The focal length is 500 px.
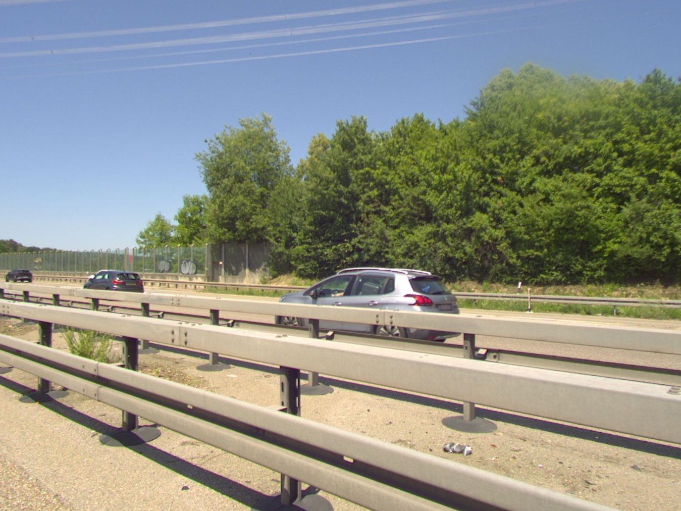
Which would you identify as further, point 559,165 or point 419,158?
point 419,158

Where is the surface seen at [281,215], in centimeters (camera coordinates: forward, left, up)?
(3926, 466, 302)

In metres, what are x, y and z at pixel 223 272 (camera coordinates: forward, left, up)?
(41.28, 9.67, -1.35)

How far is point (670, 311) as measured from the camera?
69.5 feet

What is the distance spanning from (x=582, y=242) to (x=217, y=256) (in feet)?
87.9

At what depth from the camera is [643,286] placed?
2523 centimetres

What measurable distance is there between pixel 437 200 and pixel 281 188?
13.9 meters

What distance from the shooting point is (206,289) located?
37.3m

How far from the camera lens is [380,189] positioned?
35220mm

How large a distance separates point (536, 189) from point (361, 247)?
11.3 metres

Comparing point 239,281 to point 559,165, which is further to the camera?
point 239,281

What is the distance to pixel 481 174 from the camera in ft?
98.8

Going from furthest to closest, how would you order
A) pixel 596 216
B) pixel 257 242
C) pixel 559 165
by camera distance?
1. pixel 257 242
2. pixel 559 165
3. pixel 596 216

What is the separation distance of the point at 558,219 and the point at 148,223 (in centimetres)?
4038

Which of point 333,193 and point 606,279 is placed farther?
point 333,193

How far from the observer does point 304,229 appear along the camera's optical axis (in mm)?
36130

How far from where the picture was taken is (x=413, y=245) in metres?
31.7

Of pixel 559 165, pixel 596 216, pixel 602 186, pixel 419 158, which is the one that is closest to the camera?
pixel 596 216

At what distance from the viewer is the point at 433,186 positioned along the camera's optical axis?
34394 mm

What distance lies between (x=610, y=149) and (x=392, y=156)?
1334 centimetres

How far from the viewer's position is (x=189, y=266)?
137ft

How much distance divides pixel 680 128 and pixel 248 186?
28.2 m

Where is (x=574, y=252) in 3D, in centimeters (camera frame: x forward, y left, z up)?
(2692, -1221, 14)
